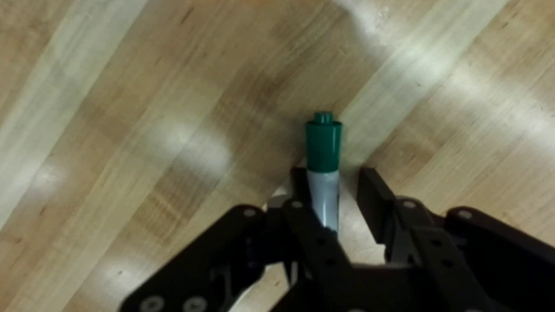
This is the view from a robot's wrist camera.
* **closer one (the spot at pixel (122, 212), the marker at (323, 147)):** marker at (323, 147)
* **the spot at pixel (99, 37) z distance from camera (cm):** 15
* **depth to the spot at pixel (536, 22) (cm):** 15
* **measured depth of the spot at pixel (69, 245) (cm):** 18
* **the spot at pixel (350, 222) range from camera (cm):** 18
